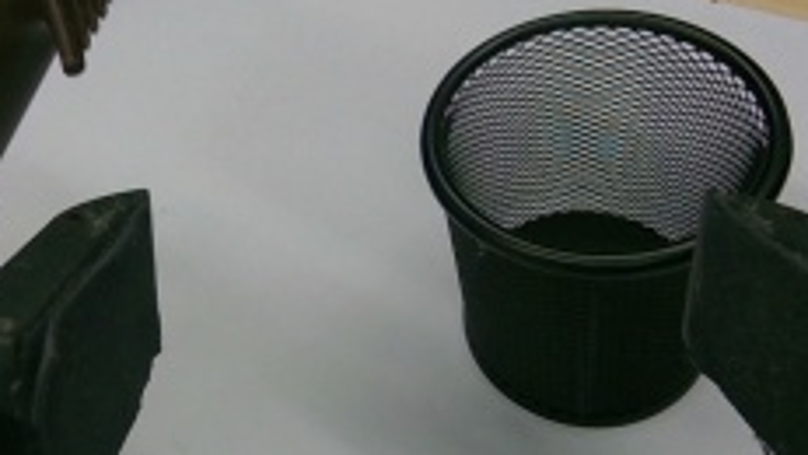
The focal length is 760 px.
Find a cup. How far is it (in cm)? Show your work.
Pixel: (606, 113)
Endpoints: (498, 384), (661, 20)
Size in pixels = sqrt((661 - 498)**2 + (384 - 20)**2) = 399 px
Real size ~ 12.1 cm
Depth = focal length * real size / size in pixels = 760 * 12.1 / 399 = 23.0 cm
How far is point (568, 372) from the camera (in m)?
0.217
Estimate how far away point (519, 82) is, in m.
0.231
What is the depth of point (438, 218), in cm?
30.6
